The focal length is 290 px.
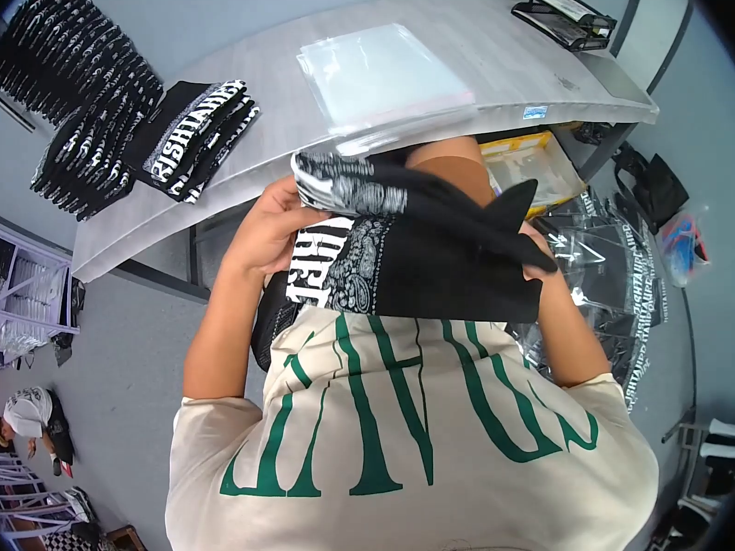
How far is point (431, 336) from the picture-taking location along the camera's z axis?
300mm

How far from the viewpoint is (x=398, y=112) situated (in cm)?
41.7

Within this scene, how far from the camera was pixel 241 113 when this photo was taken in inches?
16.40

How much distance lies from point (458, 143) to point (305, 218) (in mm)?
359

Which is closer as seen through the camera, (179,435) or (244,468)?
(244,468)

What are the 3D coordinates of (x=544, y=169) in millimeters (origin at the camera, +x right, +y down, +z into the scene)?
(807, -475, 1043)

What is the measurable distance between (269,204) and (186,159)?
237 mm

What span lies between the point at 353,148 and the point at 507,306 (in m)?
0.316

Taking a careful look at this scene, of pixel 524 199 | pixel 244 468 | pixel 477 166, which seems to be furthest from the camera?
pixel 477 166

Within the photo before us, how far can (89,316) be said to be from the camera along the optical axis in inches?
41.49

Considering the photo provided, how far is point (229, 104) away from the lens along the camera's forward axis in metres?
0.384

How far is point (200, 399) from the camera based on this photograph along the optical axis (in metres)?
0.312

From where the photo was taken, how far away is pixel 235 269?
0.289 meters

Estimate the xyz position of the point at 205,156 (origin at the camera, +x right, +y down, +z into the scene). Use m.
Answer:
(-0.277, -0.207, 0.403)

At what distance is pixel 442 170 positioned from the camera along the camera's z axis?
500mm

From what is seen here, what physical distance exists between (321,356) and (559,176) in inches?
51.15

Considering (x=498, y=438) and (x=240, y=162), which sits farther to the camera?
(x=240, y=162)

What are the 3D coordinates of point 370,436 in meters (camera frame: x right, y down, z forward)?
(0.004, 0.126, 0.197)

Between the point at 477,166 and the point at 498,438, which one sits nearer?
the point at 498,438

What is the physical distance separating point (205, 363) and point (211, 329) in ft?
0.164

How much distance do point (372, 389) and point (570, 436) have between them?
0.626ft

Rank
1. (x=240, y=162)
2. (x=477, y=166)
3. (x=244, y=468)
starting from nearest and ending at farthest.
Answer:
1. (x=244, y=468)
2. (x=240, y=162)
3. (x=477, y=166)

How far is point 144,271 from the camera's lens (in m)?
0.956
